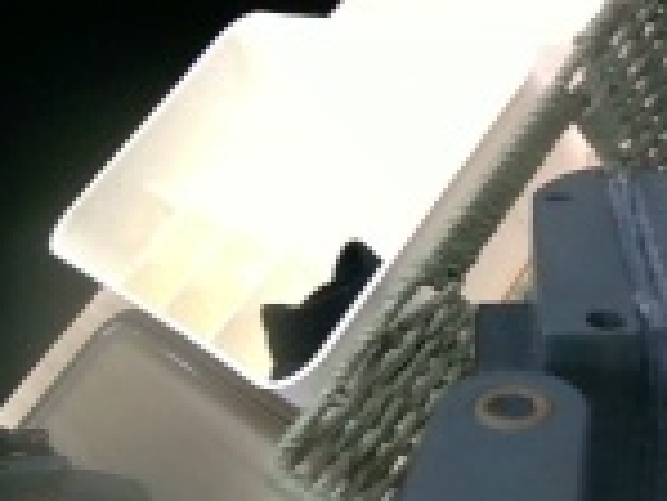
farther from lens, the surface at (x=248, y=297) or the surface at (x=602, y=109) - the surface at (x=248, y=297)
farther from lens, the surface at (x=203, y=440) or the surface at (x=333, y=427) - the surface at (x=203, y=440)
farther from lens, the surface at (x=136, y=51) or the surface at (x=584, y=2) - the surface at (x=136, y=51)
